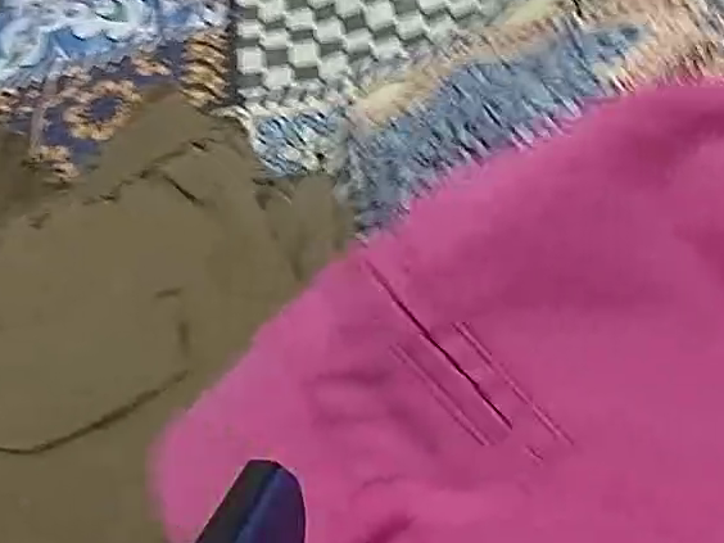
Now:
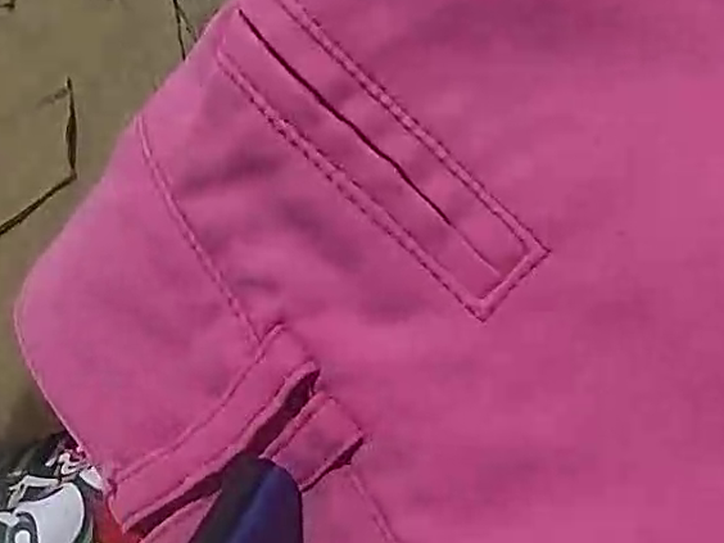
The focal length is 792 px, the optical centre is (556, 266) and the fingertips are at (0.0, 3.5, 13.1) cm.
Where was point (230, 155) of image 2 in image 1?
[354, 367]
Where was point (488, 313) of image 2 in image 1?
[533, 489]
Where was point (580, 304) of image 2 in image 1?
[605, 484]
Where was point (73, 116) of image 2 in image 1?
[185, 315]
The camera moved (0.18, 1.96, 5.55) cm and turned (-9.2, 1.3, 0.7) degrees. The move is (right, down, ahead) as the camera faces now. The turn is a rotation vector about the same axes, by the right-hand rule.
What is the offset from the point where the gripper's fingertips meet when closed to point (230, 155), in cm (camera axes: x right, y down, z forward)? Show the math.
In image 1: (354, 367)
Lens distortion: too large to triangulate
Depth: about 11.1 cm
Right of the camera: about -4.9 cm
Down from the camera: about -1.7 cm
Offset = (right, down, depth) - fingertips = (-4.9, -1.7, 11.1) - (0.0, 3.5, 13.1) = (-4.9, -5.2, -2.0) cm
Between the fingers? no
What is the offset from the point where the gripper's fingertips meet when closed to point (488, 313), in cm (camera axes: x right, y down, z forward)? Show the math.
In image 1: (533, 489)
Lens distortion: too large to triangulate
Depth: about 11.1 cm
Right of the camera = (x - centre x) * depth / focal length = (488 - 556) * 11.1 / 792 = -1.0 cm
Down from the camera = (y - centre y) * depth / focal length = (313 - 266) * 11.1 / 792 = 0.7 cm
Offset = (right, down, depth) - fingertips = (-1.0, 0.7, 11.1) - (0.0, 3.5, 13.1) = (-1.0, -2.8, -2.0) cm
Between the fingers? no
